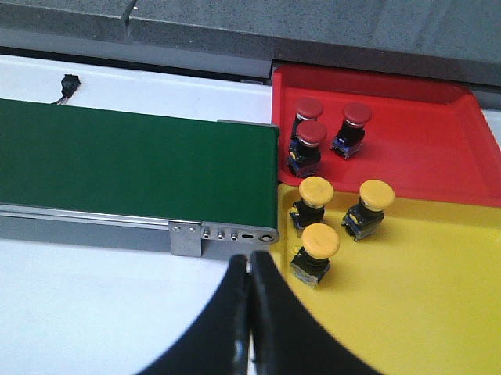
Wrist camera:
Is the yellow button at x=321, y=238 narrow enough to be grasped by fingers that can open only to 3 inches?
Yes.
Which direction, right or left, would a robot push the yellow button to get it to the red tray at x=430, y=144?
right
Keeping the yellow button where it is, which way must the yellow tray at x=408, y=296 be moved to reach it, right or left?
left
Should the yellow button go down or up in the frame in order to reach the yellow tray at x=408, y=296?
down
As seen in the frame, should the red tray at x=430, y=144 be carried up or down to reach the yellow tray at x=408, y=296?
down
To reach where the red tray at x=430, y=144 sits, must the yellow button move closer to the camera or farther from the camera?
farther
